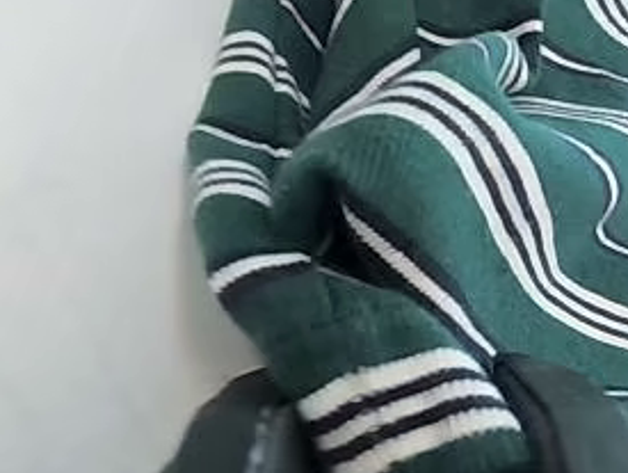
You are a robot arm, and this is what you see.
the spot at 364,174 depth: 89mm
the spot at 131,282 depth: 101mm
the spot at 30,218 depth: 105mm
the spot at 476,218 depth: 94mm
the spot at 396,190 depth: 88mm
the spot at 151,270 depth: 103mm
